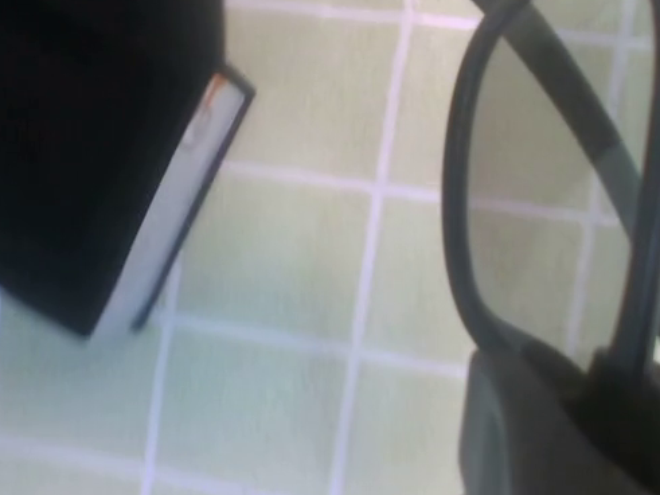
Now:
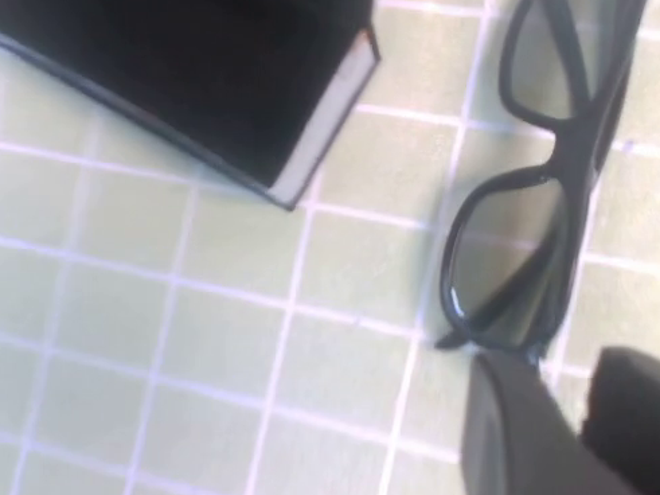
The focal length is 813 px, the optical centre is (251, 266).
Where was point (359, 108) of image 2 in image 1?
[229, 167]
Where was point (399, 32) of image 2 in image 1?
[277, 51]
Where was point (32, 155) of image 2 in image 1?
out of view
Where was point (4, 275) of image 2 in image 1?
out of view
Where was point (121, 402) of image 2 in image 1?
out of view
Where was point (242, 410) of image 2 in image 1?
out of view
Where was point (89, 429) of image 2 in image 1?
out of view
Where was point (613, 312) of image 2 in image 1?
hidden
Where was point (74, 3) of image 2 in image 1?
out of view
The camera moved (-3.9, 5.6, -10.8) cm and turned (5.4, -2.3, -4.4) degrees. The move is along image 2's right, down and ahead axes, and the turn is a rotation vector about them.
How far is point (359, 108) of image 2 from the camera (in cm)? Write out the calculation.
In image 1: (229, 167)
Lens distortion: small
Without the rotation = (229, 167) rotated by (-5.4, 2.3, 4.4) degrees = (266, 244)
Parallax in y = 244 - 108 = 136 px
Pixels from centre = 244 - 266 = -22 px
Depth = (focal length * move down - pixels from centre * move ahead) / parallax = (813 * 5.6 - (-22) * (-10.8)) / 136 = (4552.8 - 237.6) / 136 = 4315.2 / 136 = 31.7 cm
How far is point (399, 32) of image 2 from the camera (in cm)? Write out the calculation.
In image 1: (277, 51)
Lens distortion: small
Without the rotation = (277, 51) rotated by (-5.4, 2.3, 4.4) degrees = (322, 135)
Parallax in y = 135 - 32 = 103 px
Pixels from centre = 135 - 266 = -131 px
Depth = (focal length * move down - pixels from centre * move ahead) / parallax = (813 * 5.6 - (-131) * (-10.8)) / 103 = (4552.8 - 1414.8) / 103 = 3138 / 103 = 30.5 cm
